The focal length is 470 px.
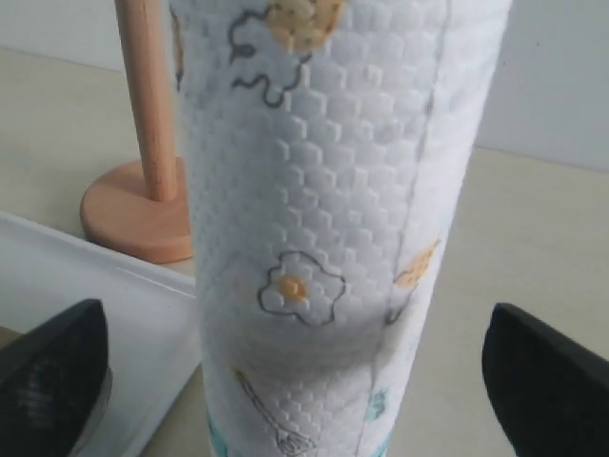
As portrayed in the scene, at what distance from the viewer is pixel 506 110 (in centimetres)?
52.2

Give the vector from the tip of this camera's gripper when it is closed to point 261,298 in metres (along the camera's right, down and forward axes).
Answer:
(-0.010, -0.008, 0.003)

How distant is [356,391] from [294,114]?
92 mm

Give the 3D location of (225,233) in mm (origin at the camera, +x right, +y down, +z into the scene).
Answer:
(-20, 6, 118)

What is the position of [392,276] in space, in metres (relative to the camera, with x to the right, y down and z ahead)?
(0.023, 0.017, 0.119)

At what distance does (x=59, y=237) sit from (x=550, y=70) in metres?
0.487

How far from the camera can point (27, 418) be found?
0.283ft

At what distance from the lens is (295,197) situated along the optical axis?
0.336 ft

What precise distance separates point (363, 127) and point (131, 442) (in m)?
0.231

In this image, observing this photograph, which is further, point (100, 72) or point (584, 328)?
point (100, 72)

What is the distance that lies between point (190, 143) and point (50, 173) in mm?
403

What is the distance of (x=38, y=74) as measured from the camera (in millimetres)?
650

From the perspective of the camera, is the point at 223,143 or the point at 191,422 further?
the point at 191,422

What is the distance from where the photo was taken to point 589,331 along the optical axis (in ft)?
1.104

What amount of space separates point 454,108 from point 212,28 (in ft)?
0.170

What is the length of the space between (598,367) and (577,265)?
35.5 centimetres

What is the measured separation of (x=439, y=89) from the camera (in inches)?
3.67

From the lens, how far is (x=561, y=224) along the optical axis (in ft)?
1.450

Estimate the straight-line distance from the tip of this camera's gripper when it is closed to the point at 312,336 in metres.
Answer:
0.007

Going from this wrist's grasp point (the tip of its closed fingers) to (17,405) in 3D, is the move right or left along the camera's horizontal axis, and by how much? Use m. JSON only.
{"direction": "left", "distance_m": 0.050}

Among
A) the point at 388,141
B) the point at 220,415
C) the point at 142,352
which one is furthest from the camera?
the point at 142,352

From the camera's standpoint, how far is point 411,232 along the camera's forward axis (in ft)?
0.372

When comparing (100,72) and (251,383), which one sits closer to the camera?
(251,383)

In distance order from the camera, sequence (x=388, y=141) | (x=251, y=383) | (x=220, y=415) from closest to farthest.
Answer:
(x=388, y=141) < (x=251, y=383) < (x=220, y=415)

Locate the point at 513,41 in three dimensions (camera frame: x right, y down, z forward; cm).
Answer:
(21.3, -17.0, 48.0)

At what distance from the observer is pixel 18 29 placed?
27.08 inches

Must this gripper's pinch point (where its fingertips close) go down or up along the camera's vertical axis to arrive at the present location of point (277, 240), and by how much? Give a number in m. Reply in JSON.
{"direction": "up", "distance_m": 0.024}
